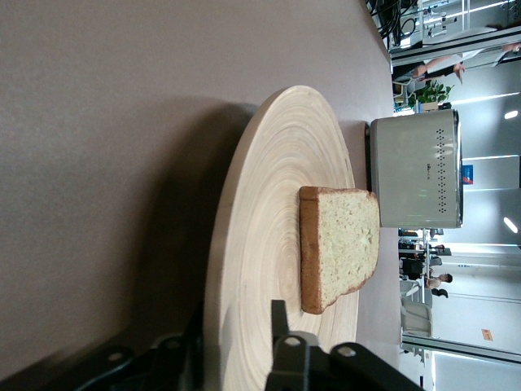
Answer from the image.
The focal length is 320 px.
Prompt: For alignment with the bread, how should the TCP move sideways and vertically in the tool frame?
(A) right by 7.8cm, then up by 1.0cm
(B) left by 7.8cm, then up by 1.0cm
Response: A

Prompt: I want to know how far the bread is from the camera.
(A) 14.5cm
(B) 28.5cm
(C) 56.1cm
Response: B

